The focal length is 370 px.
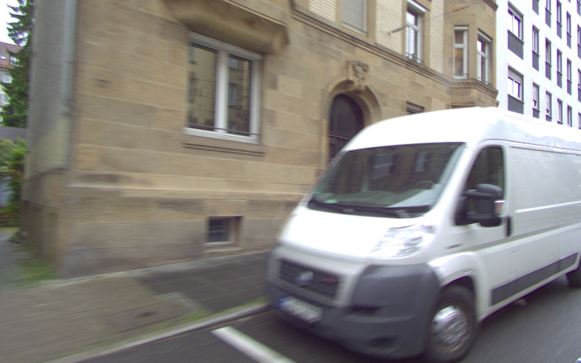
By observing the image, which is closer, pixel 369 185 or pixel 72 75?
pixel 369 185

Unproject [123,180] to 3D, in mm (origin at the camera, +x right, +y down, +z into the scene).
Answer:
(-2716, -12, 5988)

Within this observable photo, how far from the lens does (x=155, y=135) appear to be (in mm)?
6330

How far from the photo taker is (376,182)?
17.4 ft

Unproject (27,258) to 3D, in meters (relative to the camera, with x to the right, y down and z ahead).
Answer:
(-5.80, 1.64, 8.19)

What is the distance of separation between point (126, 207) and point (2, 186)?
11.2 metres

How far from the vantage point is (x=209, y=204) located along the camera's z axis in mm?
6883

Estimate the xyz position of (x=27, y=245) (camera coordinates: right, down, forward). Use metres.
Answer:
(-5.78, 1.36, 8.16)

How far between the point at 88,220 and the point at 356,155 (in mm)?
4109

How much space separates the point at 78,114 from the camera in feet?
18.4

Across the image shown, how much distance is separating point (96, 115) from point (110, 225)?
5.51 feet

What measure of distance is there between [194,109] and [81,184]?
24.8 ft

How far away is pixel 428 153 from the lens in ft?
13.1

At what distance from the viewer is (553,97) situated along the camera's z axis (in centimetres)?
2051

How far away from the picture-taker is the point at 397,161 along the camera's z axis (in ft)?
16.6

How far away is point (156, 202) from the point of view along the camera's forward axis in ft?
20.5

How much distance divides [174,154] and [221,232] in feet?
6.12

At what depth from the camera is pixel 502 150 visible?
3.86 metres

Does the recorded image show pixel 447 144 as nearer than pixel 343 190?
Yes

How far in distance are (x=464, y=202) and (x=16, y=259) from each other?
9.76m

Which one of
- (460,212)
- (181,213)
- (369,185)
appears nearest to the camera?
(460,212)

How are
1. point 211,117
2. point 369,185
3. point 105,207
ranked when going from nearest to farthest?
point 369,185 < point 105,207 < point 211,117

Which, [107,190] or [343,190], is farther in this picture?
[107,190]
